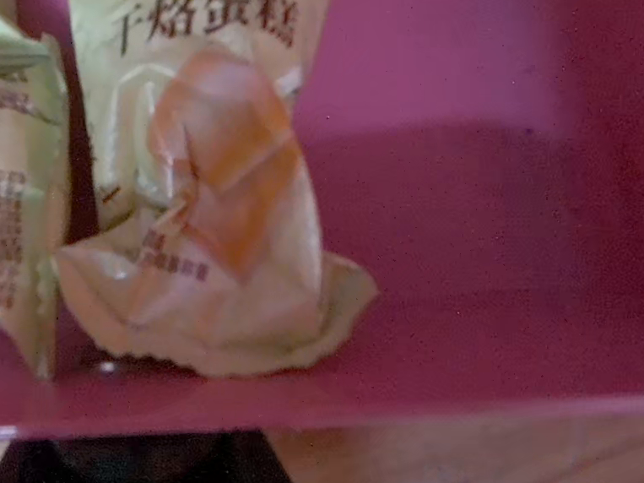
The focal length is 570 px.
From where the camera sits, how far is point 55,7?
9.2 centimetres

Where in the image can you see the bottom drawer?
(570, 36)

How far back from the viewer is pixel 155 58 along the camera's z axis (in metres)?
0.08

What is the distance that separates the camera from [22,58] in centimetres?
8.5

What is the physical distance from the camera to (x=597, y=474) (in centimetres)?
12.7

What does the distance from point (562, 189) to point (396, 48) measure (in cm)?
3.7

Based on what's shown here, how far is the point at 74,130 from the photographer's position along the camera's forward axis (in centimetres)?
9.5

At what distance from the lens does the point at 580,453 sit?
0.13 m

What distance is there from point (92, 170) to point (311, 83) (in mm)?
43

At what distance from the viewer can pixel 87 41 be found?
85 millimetres

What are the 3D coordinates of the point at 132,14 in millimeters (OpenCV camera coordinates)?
(-30, -34, 85)

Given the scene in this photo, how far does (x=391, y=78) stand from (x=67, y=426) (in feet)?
0.25

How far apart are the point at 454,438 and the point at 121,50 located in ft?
0.29

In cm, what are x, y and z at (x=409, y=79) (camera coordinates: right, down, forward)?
(1.5, -2.8, 11.0)

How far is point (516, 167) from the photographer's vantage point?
114 mm
